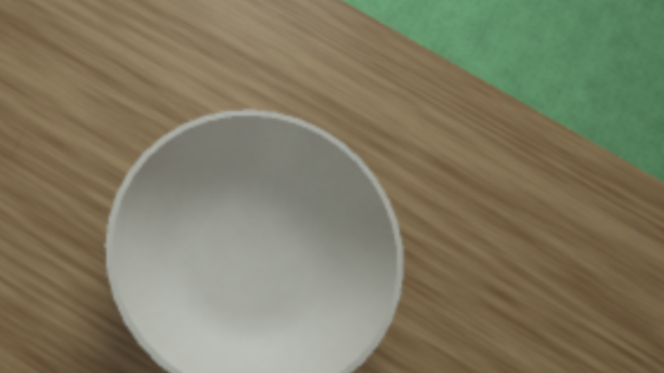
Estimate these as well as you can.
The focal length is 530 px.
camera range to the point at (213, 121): 26.3 cm
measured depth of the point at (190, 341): 23.8 cm
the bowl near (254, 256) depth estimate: 27.2 cm
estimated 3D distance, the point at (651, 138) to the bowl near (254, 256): 148.1 cm
